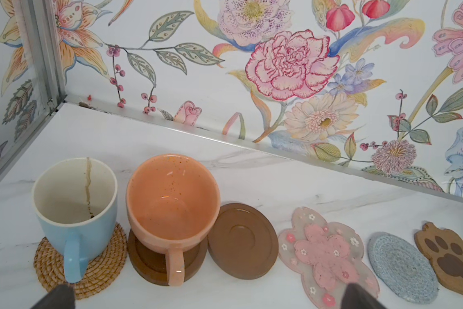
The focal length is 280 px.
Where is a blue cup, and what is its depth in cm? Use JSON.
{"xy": [74, 190], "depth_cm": 34.0}
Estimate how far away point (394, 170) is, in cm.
62.1
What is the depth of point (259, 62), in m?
0.50
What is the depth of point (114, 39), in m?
0.50
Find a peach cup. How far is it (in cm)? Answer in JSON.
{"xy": [172, 197], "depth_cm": 41.3}
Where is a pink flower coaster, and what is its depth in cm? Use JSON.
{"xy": [322, 248], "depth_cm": 43.3}
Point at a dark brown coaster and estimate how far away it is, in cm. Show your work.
Position in the image: (243, 238)
Edge pixels: (229, 274), (258, 211)
Size in pixels = √((258 - 229)² + (274 - 211)²) = 69 px
True size ≈ 10.5 cm
Depth = focal length · true size / size in pixels = 280 · 10.5 / 69 = 42.6 cm
